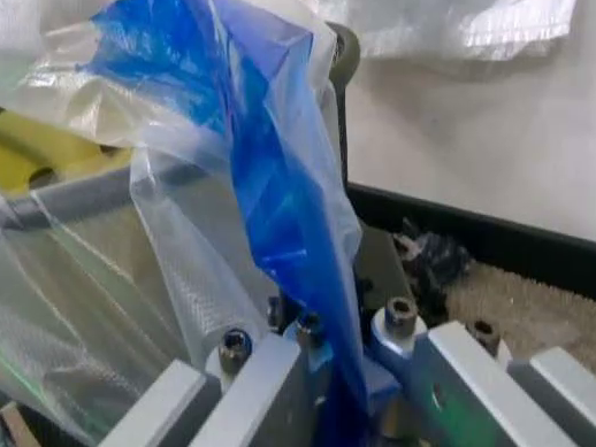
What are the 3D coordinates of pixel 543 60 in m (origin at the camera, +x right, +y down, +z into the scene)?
(0.235, -0.117, 0.357)

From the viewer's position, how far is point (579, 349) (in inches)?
14.19

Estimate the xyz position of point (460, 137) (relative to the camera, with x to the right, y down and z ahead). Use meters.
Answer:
(0.190, -0.076, 0.437)

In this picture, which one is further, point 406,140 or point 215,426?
point 406,140

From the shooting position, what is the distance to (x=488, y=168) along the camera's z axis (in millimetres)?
428

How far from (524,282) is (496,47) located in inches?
8.22

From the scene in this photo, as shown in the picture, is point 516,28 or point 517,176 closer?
point 516,28

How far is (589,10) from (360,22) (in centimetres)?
19.5

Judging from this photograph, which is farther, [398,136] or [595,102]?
[398,136]

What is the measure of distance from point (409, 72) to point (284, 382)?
16.90 inches

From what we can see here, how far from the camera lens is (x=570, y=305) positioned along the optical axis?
0.40m

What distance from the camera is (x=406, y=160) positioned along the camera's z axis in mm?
495

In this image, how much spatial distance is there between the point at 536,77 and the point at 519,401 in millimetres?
380

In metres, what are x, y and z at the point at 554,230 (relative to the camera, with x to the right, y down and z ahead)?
(0.276, 0.005, 0.405)

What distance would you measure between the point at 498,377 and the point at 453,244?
17.12 inches

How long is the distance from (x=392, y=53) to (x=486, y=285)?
0.23 m

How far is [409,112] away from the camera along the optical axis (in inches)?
18.45

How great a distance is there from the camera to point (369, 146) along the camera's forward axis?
0.53 meters

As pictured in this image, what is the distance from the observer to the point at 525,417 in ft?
0.21

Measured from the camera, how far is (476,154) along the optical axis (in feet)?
1.42

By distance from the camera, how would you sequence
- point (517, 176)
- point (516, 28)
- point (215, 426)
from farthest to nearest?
point (517, 176) → point (516, 28) → point (215, 426)

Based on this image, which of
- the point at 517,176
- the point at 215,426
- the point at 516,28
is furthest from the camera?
the point at 517,176

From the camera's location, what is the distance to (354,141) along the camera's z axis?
541 mm
